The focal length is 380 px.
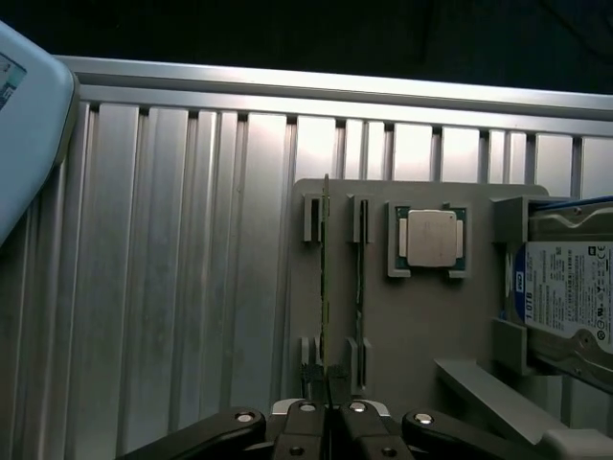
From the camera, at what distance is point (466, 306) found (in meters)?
0.299

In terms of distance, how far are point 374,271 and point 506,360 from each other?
4.61 inches

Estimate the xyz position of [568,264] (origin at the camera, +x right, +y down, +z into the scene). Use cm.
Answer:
(16.0, 1.9, 22.7)

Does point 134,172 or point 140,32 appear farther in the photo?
point 140,32

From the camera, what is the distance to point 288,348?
29.8 centimetres

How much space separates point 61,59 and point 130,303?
202mm

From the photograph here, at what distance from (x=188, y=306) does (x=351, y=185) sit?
0.527 ft

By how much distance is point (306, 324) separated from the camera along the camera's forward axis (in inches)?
11.59

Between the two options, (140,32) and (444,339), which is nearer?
(444,339)

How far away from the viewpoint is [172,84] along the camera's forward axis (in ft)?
1.000

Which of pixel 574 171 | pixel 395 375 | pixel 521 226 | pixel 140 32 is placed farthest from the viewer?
pixel 140 32

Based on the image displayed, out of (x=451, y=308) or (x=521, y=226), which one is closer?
(x=521, y=226)

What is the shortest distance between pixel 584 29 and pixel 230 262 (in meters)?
1.518

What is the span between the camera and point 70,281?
29.6 cm

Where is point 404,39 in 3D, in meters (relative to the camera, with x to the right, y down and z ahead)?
(0.315, -0.620, 1.192)

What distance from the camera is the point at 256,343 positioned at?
0.297 meters

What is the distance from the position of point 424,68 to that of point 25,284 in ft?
3.987

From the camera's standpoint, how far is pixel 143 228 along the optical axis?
0.981 ft

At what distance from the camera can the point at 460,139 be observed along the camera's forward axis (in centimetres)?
31.0

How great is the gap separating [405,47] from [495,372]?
114.8 cm

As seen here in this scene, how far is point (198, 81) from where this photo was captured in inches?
11.93

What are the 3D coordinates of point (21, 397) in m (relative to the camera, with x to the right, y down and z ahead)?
(-0.222, 0.127, 0.291)

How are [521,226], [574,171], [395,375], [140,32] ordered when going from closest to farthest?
1. [521,226]
2. [395,375]
3. [574,171]
4. [140,32]
